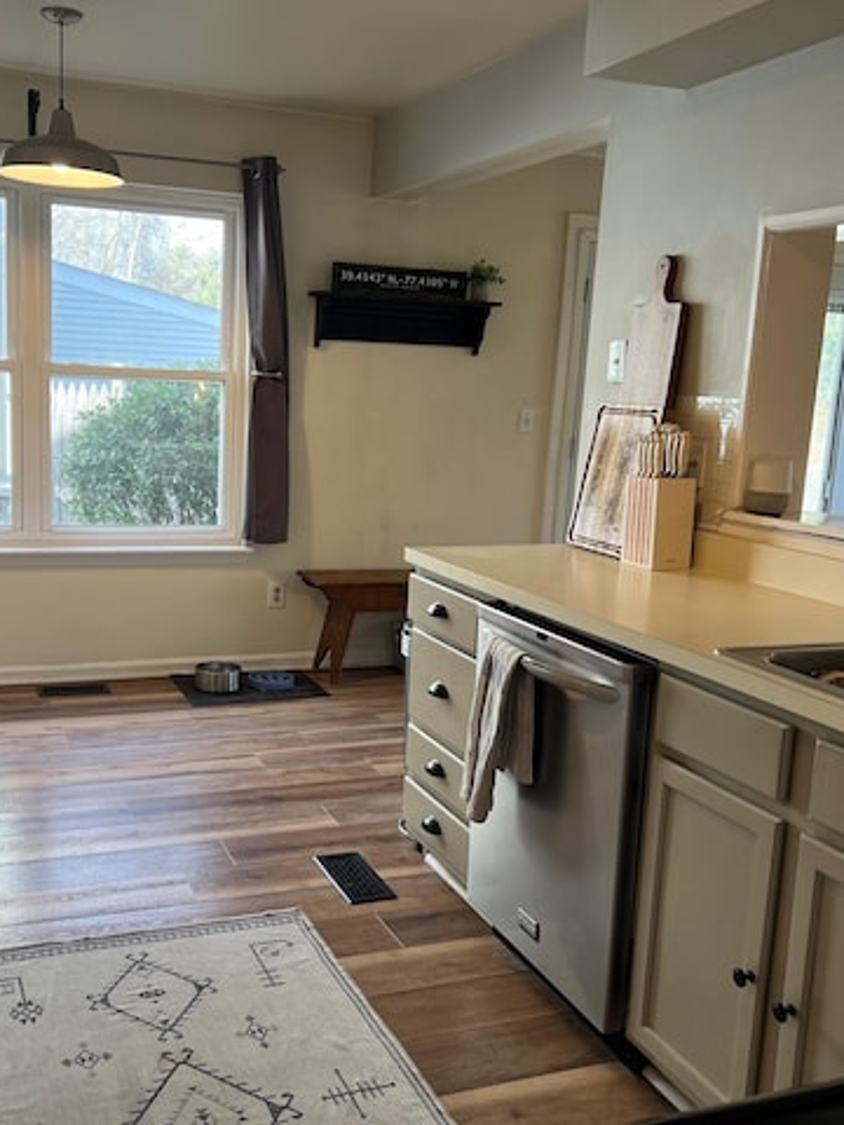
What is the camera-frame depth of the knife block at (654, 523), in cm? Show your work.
Opposite edges: (659, 477), (659, 571)
Physical size across the view ≈ 23.7 cm
Size in pixels = 571 - 477 = 94 px
Focal length ≈ 1070 px
Depth = focal length × physical size / size in pixels = 1070 × 23.7 / 94 = 269.8 cm
